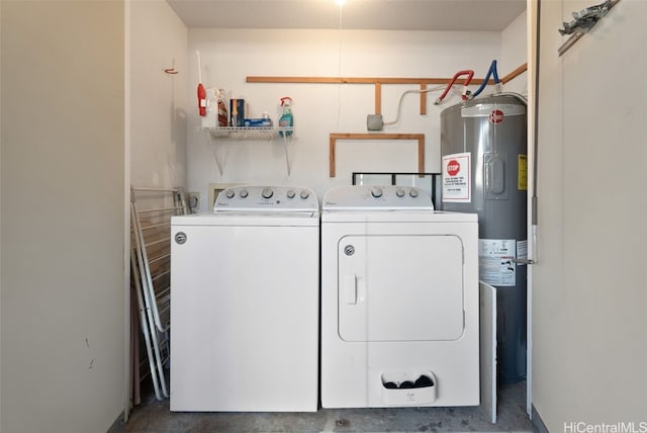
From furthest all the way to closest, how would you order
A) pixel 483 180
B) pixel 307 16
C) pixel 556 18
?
pixel 307 16
pixel 483 180
pixel 556 18

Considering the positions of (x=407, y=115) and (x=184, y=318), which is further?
(x=407, y=115)

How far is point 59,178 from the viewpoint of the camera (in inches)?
34.7

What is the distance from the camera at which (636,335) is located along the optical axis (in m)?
0.71

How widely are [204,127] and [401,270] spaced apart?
5.05ft

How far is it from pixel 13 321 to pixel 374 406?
1.29 m

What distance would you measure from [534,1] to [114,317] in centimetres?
224

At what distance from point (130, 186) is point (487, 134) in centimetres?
186

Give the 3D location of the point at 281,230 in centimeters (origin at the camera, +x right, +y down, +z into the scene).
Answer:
(-18, 6, 120)

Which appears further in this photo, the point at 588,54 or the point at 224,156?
the point at 224,156

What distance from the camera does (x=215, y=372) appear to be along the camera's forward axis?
120cm

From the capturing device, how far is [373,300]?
47.5 inches

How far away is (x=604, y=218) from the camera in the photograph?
0.81 m

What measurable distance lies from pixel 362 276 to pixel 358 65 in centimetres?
168

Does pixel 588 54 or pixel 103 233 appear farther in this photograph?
pixel 103 233

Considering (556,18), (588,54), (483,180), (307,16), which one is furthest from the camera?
(307,16)

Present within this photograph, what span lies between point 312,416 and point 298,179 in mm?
1492

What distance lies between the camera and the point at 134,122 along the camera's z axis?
1504 mm

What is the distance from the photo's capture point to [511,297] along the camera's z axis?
58.4 inches

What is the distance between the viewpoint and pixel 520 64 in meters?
1.90

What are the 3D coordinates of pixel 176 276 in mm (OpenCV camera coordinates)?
(-643, 263, 1191)

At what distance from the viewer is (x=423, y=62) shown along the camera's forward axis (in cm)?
210

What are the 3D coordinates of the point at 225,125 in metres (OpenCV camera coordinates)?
(-0.69, -0.64, 1.92)
